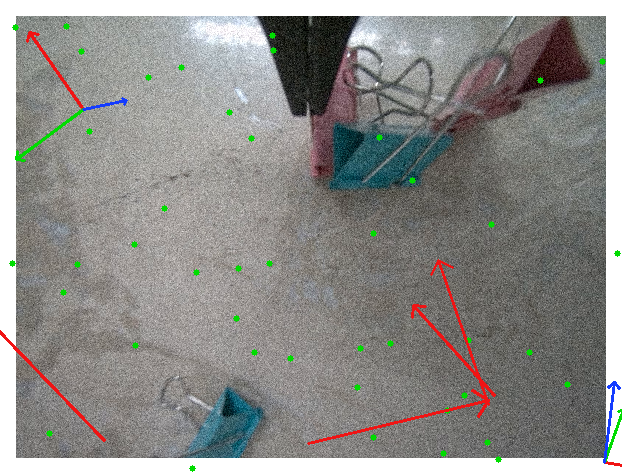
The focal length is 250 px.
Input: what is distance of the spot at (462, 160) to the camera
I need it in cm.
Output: 12.3
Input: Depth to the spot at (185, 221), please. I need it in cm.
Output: 13.5
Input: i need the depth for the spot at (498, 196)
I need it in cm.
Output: 12.2
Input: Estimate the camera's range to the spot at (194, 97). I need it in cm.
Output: 13.4
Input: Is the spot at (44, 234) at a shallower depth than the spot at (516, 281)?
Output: no
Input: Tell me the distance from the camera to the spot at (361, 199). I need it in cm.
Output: 12.7
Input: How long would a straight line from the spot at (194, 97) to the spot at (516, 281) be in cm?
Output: 18.6
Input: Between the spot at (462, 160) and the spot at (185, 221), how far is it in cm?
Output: 14.5
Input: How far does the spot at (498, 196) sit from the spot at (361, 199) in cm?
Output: 6.5
